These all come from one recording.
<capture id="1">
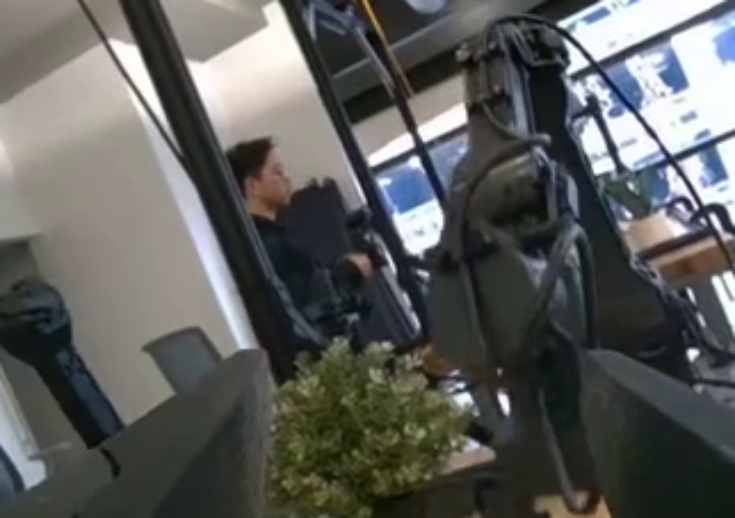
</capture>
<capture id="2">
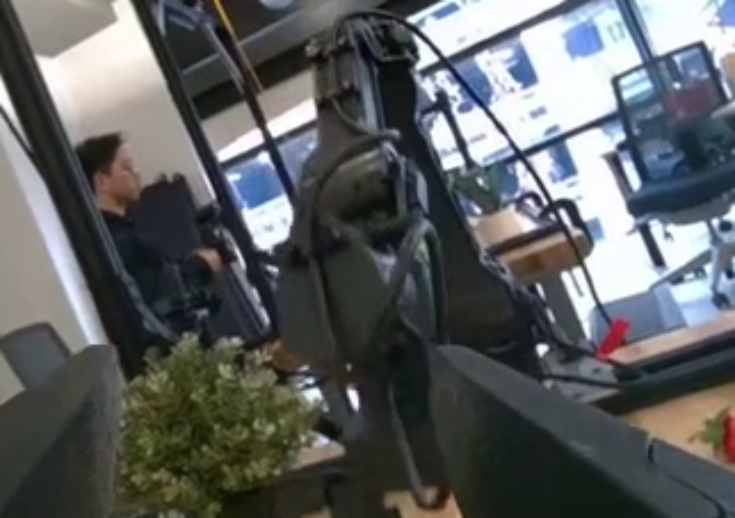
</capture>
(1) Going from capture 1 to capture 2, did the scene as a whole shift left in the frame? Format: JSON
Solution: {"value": "yes"}
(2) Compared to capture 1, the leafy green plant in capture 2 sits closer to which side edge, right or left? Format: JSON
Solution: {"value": "left"}
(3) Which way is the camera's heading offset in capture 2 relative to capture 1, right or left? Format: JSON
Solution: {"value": "right"}
